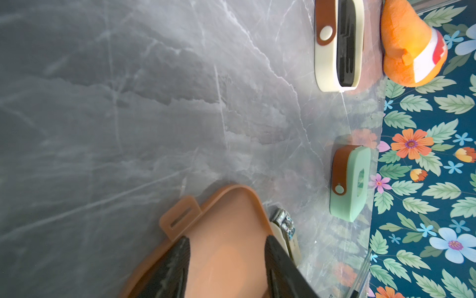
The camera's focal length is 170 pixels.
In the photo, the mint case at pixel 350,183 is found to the right of the gripper.
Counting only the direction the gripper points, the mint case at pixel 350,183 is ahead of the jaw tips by 13 centimeters.
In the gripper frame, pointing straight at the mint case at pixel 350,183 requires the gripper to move down.
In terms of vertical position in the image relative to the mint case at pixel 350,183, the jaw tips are further down.
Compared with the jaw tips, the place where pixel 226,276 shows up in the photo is lower.
